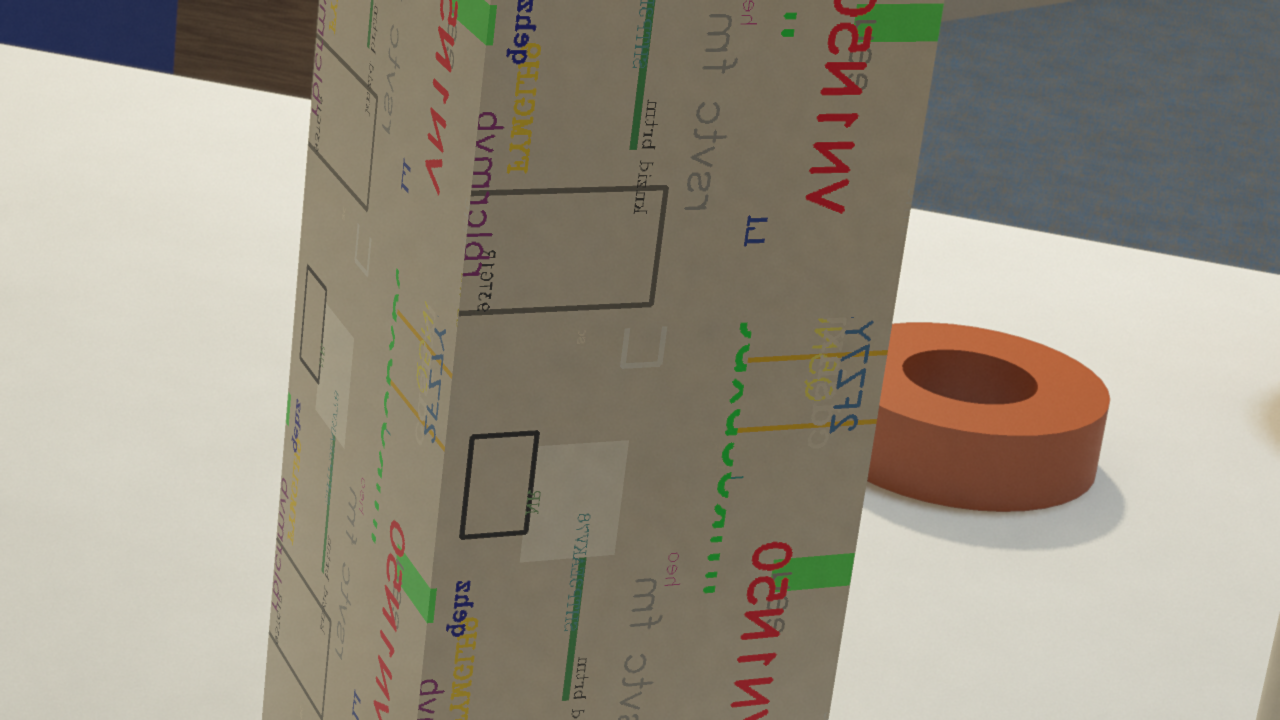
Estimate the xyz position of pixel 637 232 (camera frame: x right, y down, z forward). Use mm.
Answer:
(0, -19, 445)

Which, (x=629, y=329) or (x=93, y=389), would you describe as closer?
(x=629, y=329)

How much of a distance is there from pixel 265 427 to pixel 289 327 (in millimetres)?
60

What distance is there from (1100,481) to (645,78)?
30.5 cm

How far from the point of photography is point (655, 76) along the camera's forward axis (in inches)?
17.15

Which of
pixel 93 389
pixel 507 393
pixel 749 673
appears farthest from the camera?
pixel 93 389

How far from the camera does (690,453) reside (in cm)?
46.4

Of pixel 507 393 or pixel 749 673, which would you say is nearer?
pixel 507 393

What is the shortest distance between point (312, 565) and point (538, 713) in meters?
0.057

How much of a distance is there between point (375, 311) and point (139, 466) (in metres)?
0.200

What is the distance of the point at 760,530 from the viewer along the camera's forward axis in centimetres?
47.5

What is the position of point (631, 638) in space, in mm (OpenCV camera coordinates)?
(-1, 43, 474)

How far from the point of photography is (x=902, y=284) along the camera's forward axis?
818 mm

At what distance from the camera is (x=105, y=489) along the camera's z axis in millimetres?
646

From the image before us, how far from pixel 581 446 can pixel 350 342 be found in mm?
49

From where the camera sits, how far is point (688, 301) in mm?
453

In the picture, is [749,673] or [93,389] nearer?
[749,673]

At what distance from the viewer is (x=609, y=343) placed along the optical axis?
0.451 meters

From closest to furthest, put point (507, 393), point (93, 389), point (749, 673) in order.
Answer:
point (507, 393)
point (749, 673)
point (93, 389)

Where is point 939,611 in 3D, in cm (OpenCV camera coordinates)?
(6.3, 5.3, 64.0)

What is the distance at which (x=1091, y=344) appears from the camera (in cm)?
79.3

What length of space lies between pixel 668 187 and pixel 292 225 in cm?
37.4

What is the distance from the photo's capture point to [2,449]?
659 millimetres
